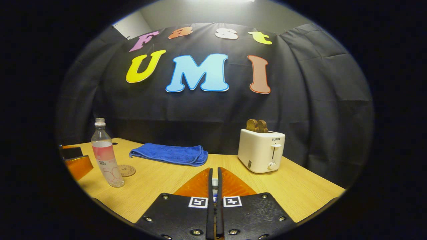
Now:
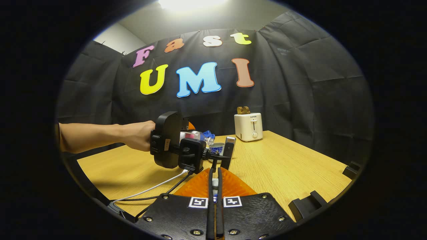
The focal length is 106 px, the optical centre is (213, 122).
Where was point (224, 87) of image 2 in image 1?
[232, 88]
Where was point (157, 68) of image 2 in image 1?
[152, 54]
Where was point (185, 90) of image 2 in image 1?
[178, 84]
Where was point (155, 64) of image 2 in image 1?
[153, 49]
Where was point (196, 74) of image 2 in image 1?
[198, 65]
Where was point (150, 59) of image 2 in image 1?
[150, 44]
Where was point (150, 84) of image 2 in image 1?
[139, 70]
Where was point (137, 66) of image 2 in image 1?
[134, 50]
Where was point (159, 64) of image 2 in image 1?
[157, 49]
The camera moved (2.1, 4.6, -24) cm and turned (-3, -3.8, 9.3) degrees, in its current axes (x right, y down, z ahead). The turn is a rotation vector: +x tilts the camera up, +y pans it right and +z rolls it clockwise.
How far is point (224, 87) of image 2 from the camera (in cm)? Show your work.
In image 1: (232, 88)
Lens distortion: too large to triangulate
Depth by eye ≈ 77.6 cm
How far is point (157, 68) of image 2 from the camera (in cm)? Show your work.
In image 1: (152, 54)
Lens distortion: too large to triangulate
Depth by eye ≈ 77.2 cm
